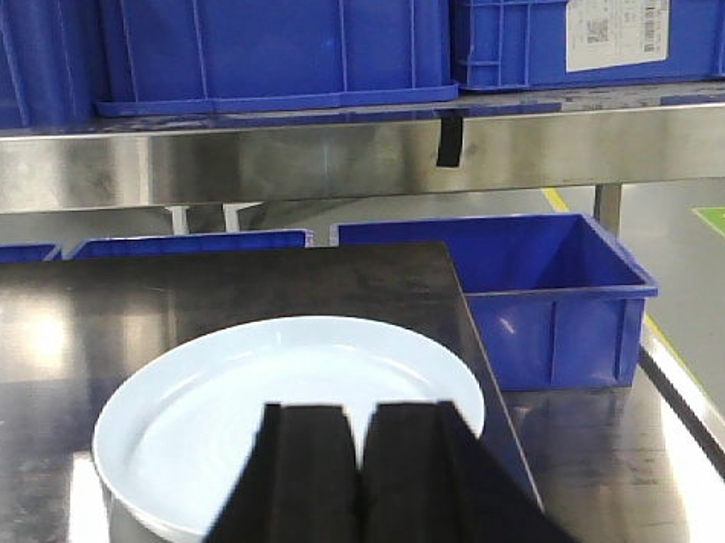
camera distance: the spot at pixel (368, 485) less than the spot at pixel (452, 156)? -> yes
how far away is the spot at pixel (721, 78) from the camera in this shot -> 77 cm
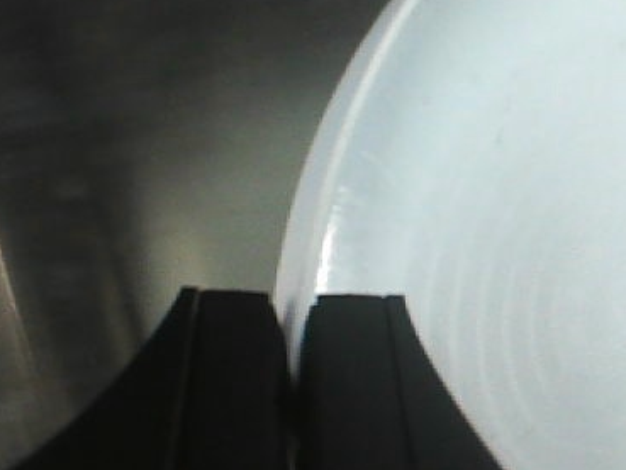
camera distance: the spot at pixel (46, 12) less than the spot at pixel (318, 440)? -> no
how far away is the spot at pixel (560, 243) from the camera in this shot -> 17 cm
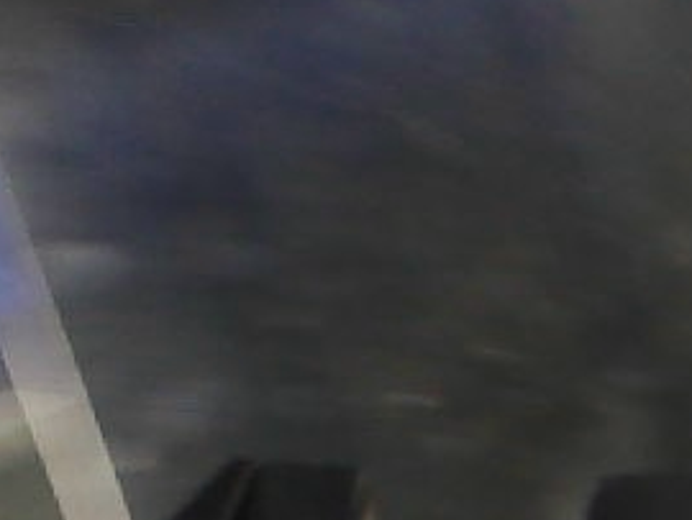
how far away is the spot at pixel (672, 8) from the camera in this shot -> 41 cm
